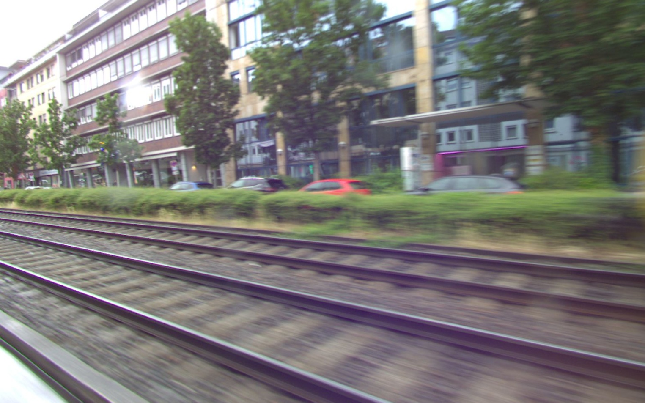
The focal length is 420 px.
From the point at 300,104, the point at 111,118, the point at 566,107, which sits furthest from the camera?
the point at 111,118

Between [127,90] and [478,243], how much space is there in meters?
38.6

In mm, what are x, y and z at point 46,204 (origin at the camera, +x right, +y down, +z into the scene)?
(-14500, 187, 21340)

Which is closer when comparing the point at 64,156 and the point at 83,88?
the point at 64,156

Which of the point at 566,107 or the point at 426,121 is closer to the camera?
the point at 566,107

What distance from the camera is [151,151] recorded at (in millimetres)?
34773

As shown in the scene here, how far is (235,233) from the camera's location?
1015 centimetres

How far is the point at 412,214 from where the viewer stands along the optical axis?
9091 mm

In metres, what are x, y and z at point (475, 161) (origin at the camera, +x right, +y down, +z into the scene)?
(8.85, -2.29, 25.06)

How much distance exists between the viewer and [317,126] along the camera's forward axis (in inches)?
779

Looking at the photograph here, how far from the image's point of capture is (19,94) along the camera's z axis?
57532 mm

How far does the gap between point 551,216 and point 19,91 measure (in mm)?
70615

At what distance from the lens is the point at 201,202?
1316 centimetres

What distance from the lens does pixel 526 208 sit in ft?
25.0

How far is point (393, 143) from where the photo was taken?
2198 cm

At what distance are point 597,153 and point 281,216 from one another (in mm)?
10300

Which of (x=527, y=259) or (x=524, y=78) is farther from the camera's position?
(x=524, y=78)

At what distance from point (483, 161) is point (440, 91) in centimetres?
756

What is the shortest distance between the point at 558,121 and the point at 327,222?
40.2 feet

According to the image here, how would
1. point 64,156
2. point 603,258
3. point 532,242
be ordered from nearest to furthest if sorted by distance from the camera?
point 603,258
point 532,242
point 64,156

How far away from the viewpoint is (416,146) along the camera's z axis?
17849mm

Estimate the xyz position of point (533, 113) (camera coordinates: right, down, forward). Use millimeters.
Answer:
(8622, -3535, 17761)

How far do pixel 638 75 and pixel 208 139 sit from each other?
2096cm
